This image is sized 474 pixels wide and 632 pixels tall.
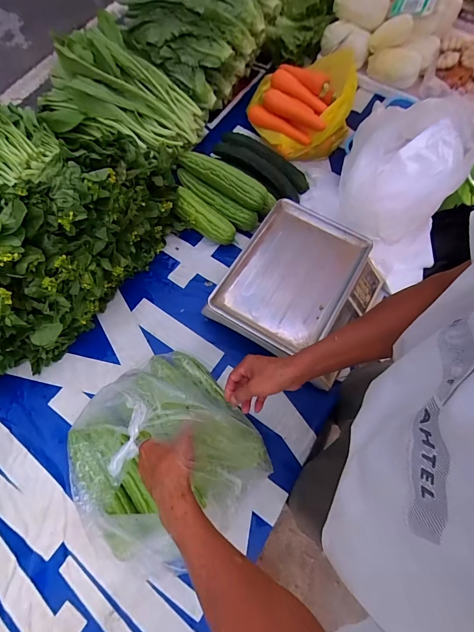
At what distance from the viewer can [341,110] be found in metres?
0.927

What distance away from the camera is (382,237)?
779 mm

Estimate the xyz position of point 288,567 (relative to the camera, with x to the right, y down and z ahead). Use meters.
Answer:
(0.175, 0.856, 1.120)

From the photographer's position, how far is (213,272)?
0.835m

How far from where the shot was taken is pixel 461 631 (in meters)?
0.164

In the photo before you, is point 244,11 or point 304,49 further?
point 304,49

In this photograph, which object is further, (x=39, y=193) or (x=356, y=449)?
(x=39, y=193)

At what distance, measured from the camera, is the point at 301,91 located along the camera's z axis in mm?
929

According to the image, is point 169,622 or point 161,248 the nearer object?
point 169,622

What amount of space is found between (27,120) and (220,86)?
572 mm

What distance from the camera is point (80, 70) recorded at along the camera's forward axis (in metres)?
0.803

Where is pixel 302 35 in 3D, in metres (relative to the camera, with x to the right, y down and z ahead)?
(0.226, -0.964, 1.114)

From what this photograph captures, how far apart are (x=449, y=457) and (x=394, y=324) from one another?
243 millimetres

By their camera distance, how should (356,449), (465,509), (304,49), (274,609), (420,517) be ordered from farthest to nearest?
(304,49) > (356,449) > (274,609) > (420,517) > (465,509)

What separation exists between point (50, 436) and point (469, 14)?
1910 mm

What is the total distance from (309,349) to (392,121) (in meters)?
0.659

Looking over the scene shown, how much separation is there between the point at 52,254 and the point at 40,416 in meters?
0.355

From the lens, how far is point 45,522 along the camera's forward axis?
60.4 centimetres

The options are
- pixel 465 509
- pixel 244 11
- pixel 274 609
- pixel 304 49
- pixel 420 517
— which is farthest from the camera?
pixel 304 49

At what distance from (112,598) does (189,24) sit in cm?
135.2

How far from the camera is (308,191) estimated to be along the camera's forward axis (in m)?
0.886

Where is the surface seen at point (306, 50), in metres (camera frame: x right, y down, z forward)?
(0.240, -0.926, 1.128)

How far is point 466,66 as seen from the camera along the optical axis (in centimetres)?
105.5
